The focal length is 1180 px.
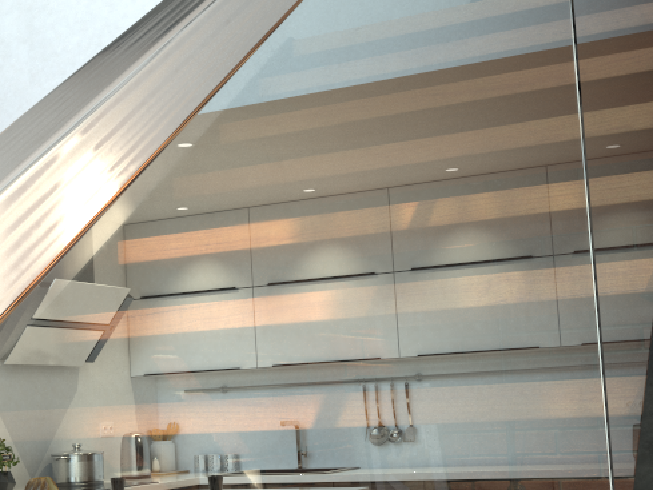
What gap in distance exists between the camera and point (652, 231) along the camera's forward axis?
135 centimetres

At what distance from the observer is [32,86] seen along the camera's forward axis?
5.09 m

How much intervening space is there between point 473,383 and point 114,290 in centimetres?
34

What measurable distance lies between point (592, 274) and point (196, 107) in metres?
0.67

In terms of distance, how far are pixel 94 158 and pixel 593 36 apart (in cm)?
88

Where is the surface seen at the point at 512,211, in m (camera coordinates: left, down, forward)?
(-0.11, -0.02, 0.74)

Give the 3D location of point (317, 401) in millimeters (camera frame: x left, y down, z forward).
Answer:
(3, 56, 423)

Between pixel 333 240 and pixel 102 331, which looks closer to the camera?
pixel 102 331

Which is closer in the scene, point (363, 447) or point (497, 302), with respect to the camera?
point (363, 447)

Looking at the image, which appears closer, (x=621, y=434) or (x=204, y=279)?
(x=204, y=279)

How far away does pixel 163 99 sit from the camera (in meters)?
0.33

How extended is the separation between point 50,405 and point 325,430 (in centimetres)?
17

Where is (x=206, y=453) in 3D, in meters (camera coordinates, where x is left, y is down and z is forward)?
(0.04, 0.06, 0.34)

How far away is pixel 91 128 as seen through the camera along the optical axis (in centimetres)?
29

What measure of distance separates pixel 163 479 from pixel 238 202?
4.0 inches

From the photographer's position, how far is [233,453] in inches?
14.1

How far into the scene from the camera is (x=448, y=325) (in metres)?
0.58

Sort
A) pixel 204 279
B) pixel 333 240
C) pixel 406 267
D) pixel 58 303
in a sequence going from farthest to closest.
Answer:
pixel 406 267
pixel 333 240
pixel 204 279
pixel 58 303

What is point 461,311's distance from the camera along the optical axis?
61cm

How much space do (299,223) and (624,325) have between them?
727mm

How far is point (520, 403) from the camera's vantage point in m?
0.70

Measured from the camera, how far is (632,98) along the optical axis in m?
1.30

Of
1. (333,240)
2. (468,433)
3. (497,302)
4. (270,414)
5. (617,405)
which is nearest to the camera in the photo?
(270,414)
